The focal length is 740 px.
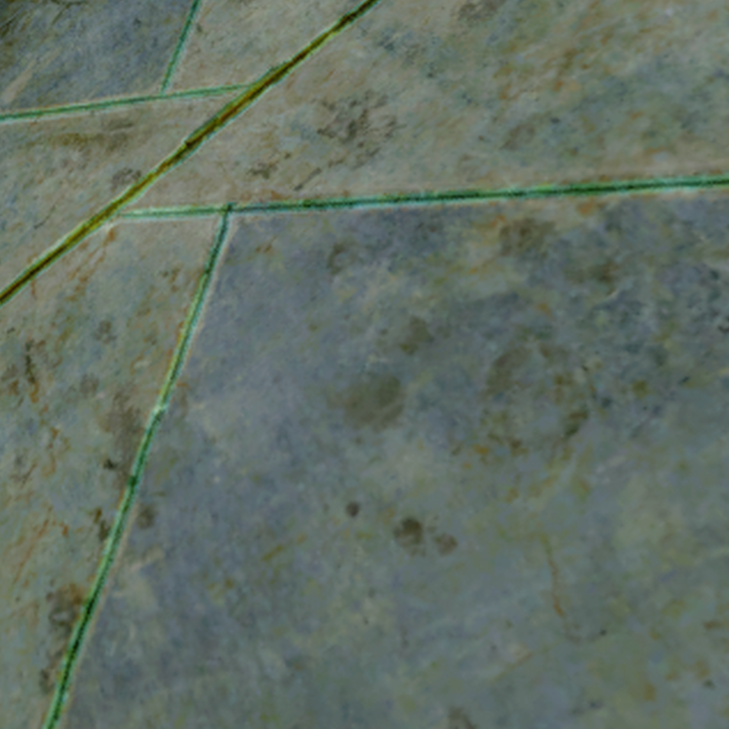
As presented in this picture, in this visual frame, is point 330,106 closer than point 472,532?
No

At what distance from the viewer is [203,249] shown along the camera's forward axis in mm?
936

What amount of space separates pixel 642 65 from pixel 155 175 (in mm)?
602

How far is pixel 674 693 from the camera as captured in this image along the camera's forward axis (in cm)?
52

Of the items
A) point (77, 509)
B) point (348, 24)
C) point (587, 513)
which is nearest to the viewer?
point (587, 513)

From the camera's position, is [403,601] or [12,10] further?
[12,10]

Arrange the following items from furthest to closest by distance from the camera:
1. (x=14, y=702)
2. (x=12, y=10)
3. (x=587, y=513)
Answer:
(x=12, y=10), (x=14, y=702), (x=587, y=513)

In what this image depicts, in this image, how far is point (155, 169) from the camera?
1.05 metres

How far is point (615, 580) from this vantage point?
0.57 m

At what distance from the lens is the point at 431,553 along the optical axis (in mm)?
632

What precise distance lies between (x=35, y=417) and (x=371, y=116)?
0.54 metres

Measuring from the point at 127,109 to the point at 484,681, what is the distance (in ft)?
3.15

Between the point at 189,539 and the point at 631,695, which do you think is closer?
the point at 631,695

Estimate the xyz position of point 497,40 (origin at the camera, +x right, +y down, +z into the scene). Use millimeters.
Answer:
(150, -360, 952)

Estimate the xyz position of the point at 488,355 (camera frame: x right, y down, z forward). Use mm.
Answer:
(116, -2, 723)

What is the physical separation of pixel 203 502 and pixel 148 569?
88mm

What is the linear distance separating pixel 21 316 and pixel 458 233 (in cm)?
59

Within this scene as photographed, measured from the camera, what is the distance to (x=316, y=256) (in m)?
0.87

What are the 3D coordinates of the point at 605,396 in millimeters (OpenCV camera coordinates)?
(209, 34, 662)

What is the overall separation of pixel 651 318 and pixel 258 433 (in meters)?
0.39

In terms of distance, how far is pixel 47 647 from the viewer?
0.70m

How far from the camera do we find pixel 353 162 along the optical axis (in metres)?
0.93

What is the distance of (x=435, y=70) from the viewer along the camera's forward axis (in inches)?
37.8
